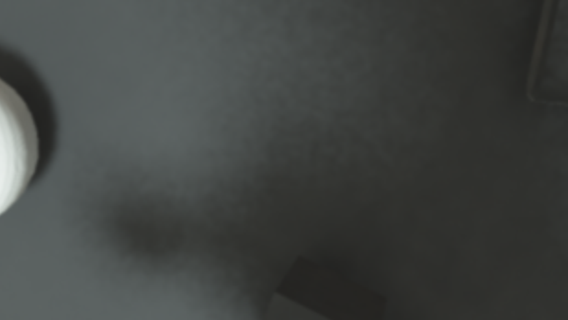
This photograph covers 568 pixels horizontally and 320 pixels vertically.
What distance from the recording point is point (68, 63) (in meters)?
0.180

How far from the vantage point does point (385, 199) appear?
0.538 feet

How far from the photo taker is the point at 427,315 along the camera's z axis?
16.7 cm

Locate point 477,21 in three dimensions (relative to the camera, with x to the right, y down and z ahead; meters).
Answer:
(0.046, -0.034, 0.150)

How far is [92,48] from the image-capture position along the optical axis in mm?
177

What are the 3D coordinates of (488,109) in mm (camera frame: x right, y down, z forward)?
(50, -13, 154)

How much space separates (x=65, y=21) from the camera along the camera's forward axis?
177 millimetres

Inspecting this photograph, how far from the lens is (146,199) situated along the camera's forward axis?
182mm

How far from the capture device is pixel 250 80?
0.167 m

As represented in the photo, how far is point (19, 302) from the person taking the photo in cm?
20.2

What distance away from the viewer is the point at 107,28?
0.174 m

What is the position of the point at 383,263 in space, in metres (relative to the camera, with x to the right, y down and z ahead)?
(0.027, 0.029, 0.168)
